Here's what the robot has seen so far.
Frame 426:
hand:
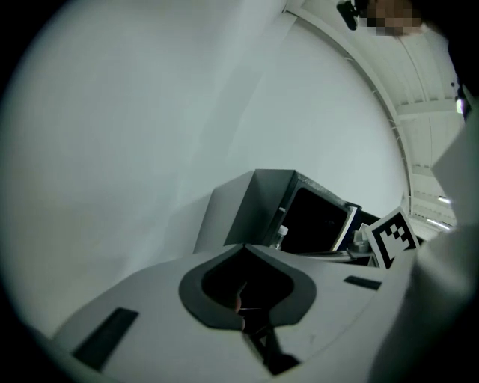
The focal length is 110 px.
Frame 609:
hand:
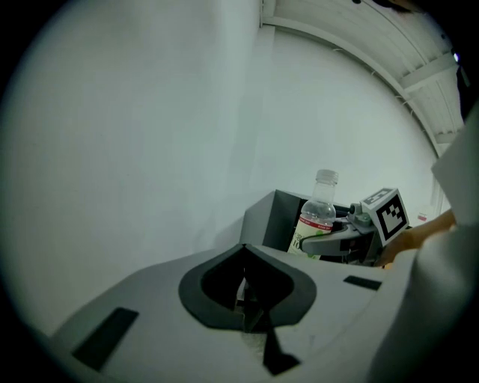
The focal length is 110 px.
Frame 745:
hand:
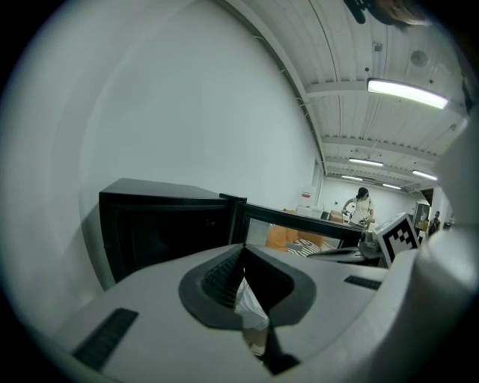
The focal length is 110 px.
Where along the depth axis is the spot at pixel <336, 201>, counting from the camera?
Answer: 403.8 cm
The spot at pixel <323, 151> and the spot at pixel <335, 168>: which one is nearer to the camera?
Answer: the spot at pixel <323, 151>
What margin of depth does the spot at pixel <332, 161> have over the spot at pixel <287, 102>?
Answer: 223.2 cm
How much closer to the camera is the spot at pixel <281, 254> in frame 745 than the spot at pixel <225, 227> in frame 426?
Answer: 58.1 cm
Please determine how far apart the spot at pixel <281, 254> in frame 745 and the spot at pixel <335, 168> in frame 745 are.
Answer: 550.0 cm
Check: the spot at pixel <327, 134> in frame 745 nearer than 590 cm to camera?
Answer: yep
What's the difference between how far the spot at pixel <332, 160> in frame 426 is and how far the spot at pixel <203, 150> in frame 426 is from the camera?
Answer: 21.3 cm
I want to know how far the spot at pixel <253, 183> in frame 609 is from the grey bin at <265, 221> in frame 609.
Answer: 27.6 cm
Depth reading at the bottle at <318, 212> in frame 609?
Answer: 17.3 cm
